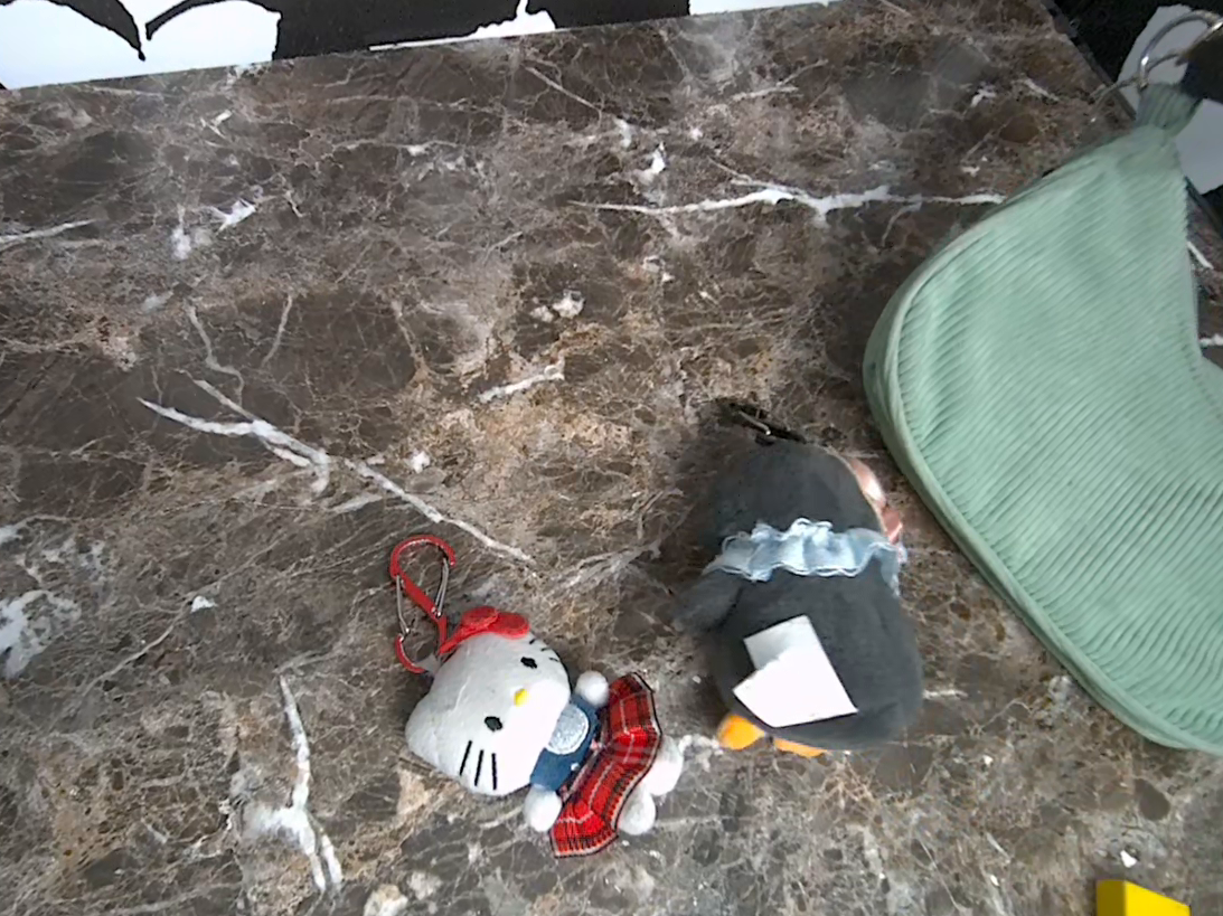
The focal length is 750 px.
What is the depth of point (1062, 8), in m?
0.599
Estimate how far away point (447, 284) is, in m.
0.357
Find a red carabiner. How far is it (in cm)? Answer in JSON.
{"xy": [424, 538], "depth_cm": 30.9}
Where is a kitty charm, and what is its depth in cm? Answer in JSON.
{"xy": [499, 725], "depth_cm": 25.0}
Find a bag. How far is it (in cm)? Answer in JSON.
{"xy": [1185, 534], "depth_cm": 38.0}
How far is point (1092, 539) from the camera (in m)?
0.369
